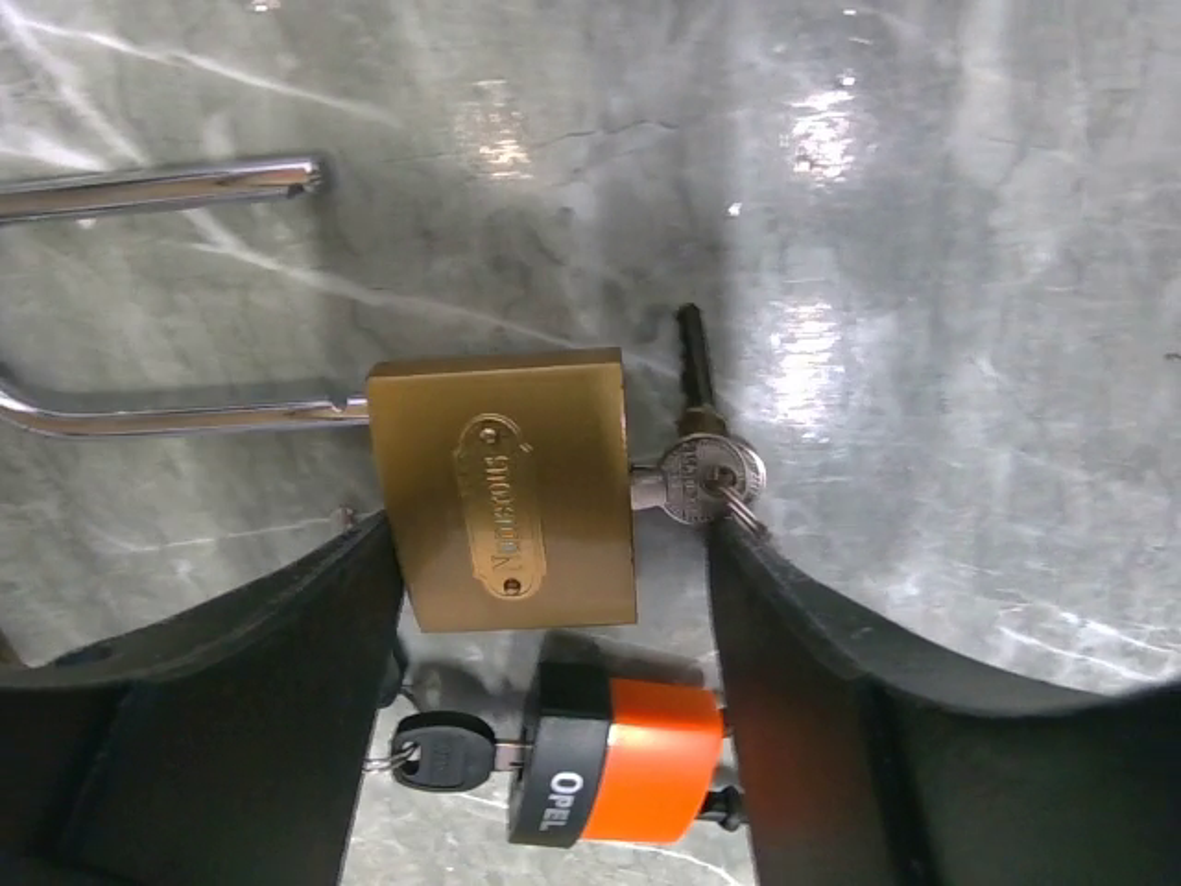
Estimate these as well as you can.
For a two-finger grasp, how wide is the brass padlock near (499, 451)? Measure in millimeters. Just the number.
44
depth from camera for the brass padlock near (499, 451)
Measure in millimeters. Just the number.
128
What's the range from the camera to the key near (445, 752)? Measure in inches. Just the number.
6.3
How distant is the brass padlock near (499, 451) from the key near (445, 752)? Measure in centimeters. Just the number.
7.6
